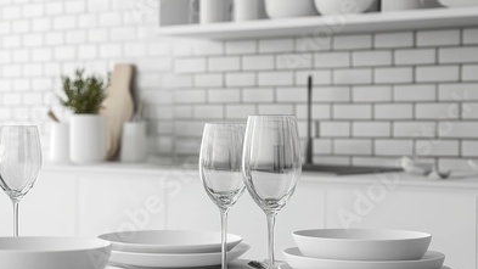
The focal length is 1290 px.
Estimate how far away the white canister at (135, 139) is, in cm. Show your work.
Edges: (133, 121), (133, 162)
Real size ≈ 13.4 cm
Apparent size = 162 − 121 = 41 px
Depth = focal length × real size ÷ apparent size = 1290 × 13.4 ÷ 41 = 421.6 cm
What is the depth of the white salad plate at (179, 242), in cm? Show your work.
Edges: (101, 239), (242, 239)
Real size ≈ 21.0 cm
Apparent size = 242 − 101 = 141 px
Depth = focal length × real size ÷ apparent size = 1290 × 21.0 ÷ 141 = 192.1 cm
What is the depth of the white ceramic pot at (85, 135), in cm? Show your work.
Edges: (86, 114), (86, 163)
Real size ≈ 15.9 cm
Apparent size = 163 − 114 = 49 px
Depth = focal length × real size ÷ apparent size = 1290 × 15.9 ÷ 49 = 418.6 cm
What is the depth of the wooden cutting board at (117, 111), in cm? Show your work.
Edges: (130, 63), (106, 160)
Real size ≈ 33.9 cm
Apparent size = √((130 − 106)² + (160 − 63)²) = 100 px
Depth = focal length × real size ÷ apparent size = 1290 × 33.9 ÷ 100 = 437.3 cm
